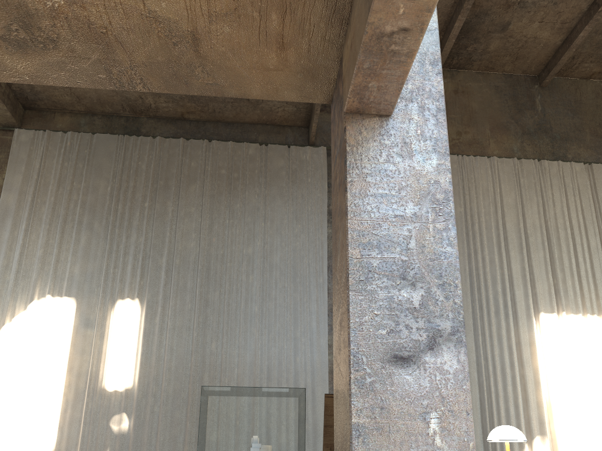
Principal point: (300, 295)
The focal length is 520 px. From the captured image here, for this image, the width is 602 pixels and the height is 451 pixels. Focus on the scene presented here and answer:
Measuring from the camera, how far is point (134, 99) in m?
12.6

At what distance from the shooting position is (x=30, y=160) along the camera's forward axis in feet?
40.8

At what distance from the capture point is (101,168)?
12505 millimetres

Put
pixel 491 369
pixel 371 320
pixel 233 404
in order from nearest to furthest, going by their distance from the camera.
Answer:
pixel 371 320 → pixel 491 369 → pixel 233 404

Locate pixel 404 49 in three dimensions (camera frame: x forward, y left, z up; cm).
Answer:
(298, -60, 142)

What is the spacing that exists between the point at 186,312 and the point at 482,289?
6999 mm

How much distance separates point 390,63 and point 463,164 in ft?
36.7

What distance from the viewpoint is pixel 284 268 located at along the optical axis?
12.1 metres

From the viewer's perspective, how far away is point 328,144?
1346cm

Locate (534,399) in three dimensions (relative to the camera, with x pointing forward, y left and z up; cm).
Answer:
(1174, -531, -236)

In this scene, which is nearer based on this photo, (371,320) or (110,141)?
(371,320)

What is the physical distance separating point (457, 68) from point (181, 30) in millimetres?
12978

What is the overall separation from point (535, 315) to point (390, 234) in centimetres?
1047

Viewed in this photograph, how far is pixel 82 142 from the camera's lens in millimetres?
12652

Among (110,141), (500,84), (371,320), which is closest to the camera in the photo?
(371,320)

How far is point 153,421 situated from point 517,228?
9.84 m

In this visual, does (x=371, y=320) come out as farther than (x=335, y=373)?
No

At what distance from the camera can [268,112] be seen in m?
13.0

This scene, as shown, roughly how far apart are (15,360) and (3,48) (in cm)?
889

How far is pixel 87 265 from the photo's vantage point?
1175 cm

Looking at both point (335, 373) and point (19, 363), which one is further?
point (19, 363)

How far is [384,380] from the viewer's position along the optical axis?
3.00 metres

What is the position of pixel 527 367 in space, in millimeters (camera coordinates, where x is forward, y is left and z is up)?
(11898, -5205, -1674)
